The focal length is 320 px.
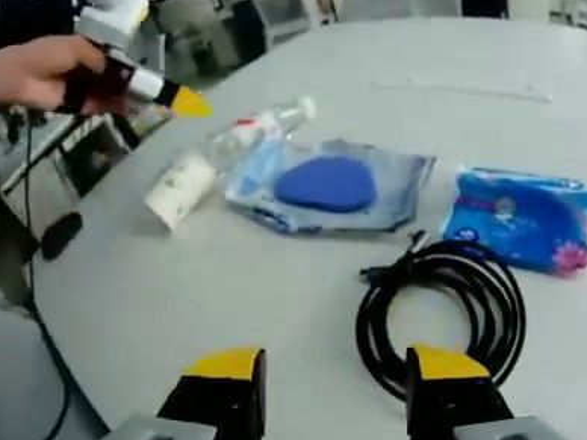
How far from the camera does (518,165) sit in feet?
0.862

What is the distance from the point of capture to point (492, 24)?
2.087 feet

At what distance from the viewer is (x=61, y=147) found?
1298mm

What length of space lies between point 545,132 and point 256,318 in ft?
1.221

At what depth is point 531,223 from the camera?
8.02 inches

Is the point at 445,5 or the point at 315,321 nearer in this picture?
the point at 315,321

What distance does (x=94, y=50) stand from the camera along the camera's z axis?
9.18 inches

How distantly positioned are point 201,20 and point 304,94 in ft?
13.996

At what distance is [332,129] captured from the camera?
0.415m

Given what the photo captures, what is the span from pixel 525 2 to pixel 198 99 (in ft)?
10.121

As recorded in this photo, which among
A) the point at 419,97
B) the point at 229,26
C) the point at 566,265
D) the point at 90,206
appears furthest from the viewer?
the point at 229,26

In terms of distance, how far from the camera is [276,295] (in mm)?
251

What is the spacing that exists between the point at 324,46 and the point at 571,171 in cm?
72.3

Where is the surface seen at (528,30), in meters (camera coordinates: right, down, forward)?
(0.606, -0.498, 0.560)

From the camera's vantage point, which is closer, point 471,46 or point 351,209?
point 351,209

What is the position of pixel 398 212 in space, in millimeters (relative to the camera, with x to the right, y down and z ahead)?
(85, -6, 251)

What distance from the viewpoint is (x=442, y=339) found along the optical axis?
0.181 metres

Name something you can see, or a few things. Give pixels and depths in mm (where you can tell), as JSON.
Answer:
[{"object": "cable coil", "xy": [444, 303]}, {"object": "blue tissue pack", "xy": [525, 218], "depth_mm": 208}, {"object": "cup", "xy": [174, 188], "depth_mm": 326}, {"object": "pouch", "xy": [330, 185], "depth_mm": 312}, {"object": "bottle", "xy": [238, 132], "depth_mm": 375}]
